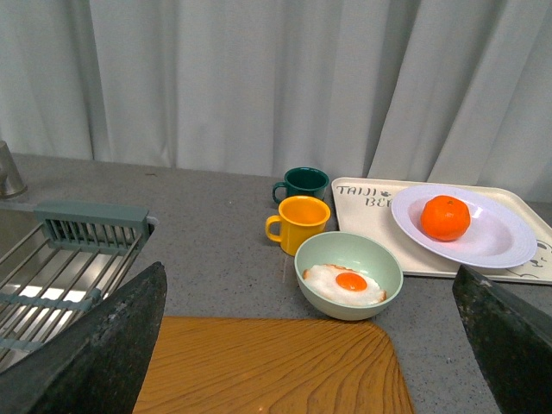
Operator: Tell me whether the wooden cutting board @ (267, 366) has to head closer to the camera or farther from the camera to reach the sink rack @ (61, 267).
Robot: farther
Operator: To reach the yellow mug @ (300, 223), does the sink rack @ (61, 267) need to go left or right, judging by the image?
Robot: right
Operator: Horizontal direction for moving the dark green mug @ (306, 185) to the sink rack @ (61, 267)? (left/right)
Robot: left
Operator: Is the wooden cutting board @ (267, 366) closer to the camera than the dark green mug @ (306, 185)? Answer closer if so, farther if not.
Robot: closer
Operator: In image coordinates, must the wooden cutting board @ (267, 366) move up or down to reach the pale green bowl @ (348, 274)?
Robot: up
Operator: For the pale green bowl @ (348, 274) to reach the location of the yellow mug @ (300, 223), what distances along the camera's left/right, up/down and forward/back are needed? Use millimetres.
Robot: 63mm left, 68mm up, 25mm forward
